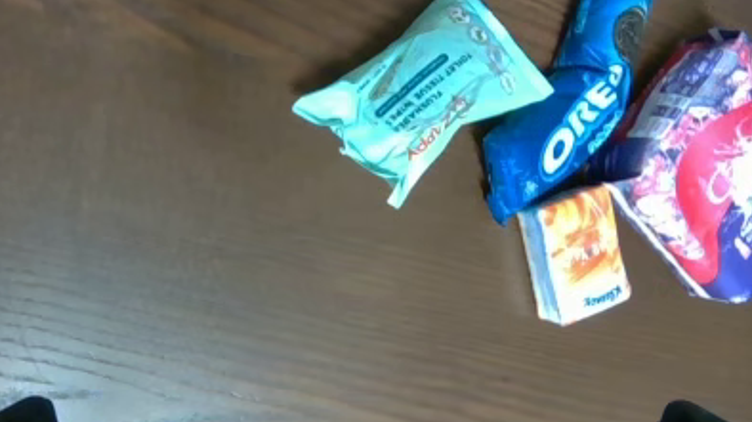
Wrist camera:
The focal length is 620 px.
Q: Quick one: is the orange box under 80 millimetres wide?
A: Yes.
